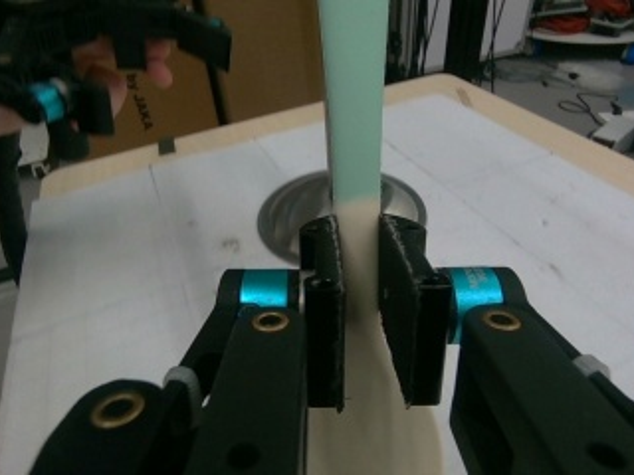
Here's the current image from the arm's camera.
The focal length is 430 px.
Query: Can you tell how far the spot at pixel (x=16, y=341) is from the camera?
Result: The spot at pixel (x=16, y=341) sits about 29.9cm away.
Query: Depth comparison between the spot at pixel (x=157, y=36) and the spot at pixel (x=224, y=105): which is farther?
Result: That's the spot at pixel (x=224, y=105).
Query: Quick one: depth of the spot at pixel (x=10, y=422)?
Result: Maybe 25.2cm.
Query: Estimate the camera's range to the spot at pixel (x=234, y=78).
Result: Depth: 172.1cm.
Query: Estimate depth: the spot at pixel (x=292, y=236).
Result: It's roughly 36.0cm from the lens.
Query: please estimate depth for the spot at pixel (x=575, y=323)
Result: 27.6cm, roughly.
Query: Please estimate how far the spot at pixel (x=10, y=422) lies from the spot at pixel (x=234, y=78).
Result: I'd say 165.6cm.
